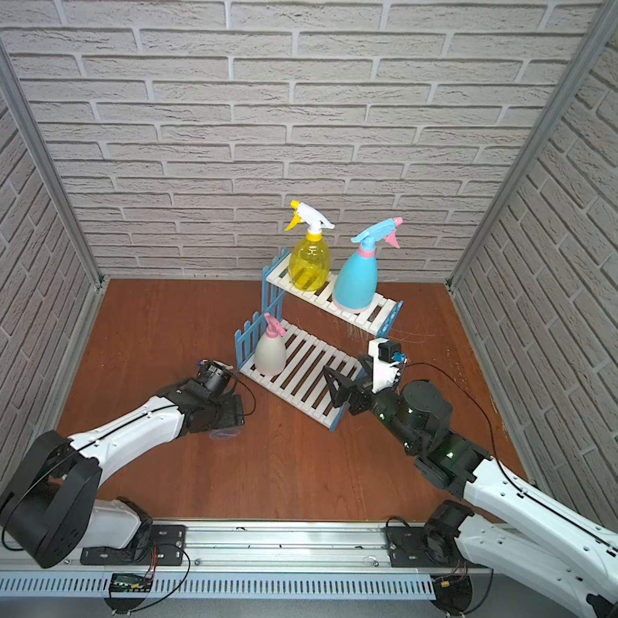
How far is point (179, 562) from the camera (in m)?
0.735
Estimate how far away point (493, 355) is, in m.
1.074
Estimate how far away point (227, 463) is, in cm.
86.0
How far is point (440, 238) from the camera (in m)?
1.148
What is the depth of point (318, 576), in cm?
72.8
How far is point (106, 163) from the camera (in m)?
0.963
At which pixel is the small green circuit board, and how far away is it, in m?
(119, 582), 0.734 m
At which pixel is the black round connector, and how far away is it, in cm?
(453, 593), 71.1 cm
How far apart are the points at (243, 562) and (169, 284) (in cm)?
80.6
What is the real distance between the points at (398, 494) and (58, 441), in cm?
70.2
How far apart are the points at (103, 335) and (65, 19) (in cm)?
73.3
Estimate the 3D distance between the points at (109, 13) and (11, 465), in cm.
96.9
